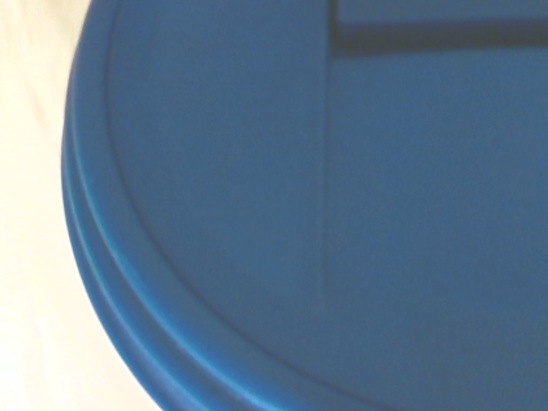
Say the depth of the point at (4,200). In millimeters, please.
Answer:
approximately 384 mm
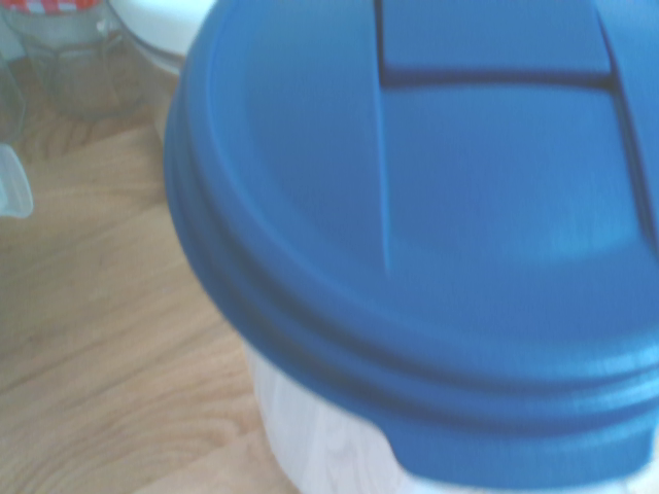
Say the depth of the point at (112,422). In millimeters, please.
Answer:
approximately 307 mm
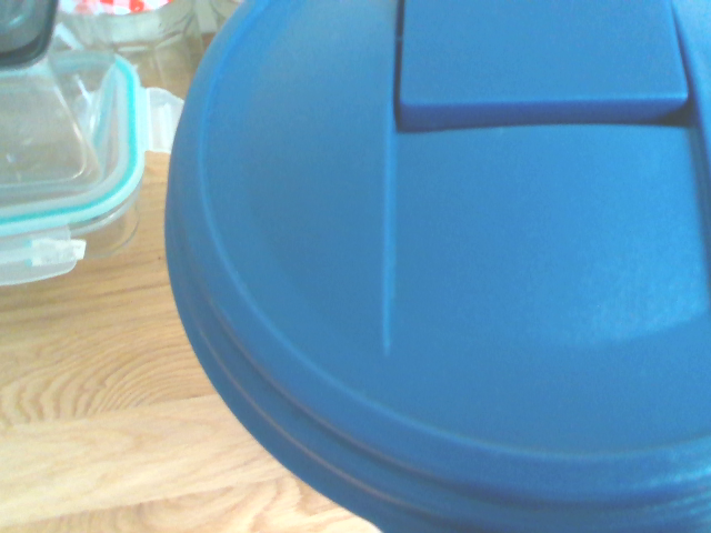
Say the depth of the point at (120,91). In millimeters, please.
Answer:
approximately 403 mm
